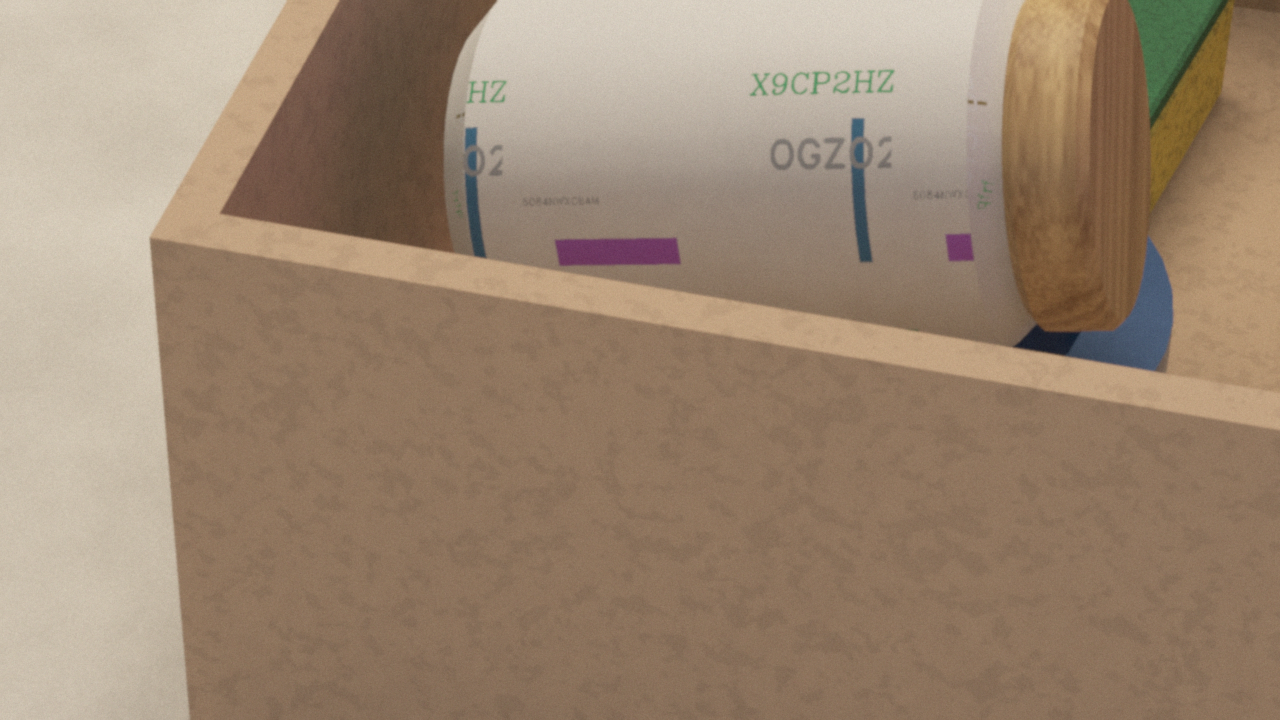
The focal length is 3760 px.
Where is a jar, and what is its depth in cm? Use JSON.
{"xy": [815, 155], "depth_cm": 63.9}
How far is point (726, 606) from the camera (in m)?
0.629
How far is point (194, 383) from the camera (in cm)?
62.8
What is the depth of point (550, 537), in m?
0.629
